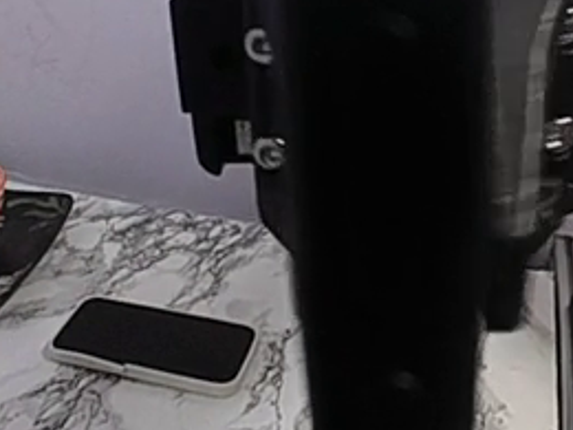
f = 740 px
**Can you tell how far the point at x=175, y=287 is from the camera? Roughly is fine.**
Around 63 cm

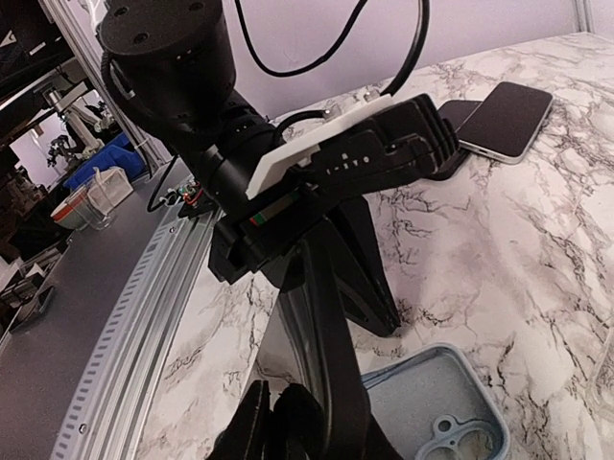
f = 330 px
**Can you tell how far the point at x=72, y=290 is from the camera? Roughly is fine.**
Around 45 cm

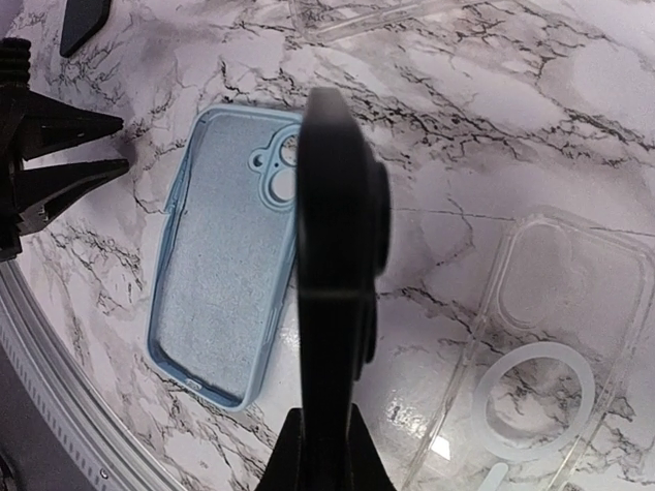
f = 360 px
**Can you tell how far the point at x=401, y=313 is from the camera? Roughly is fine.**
Around 15 cm

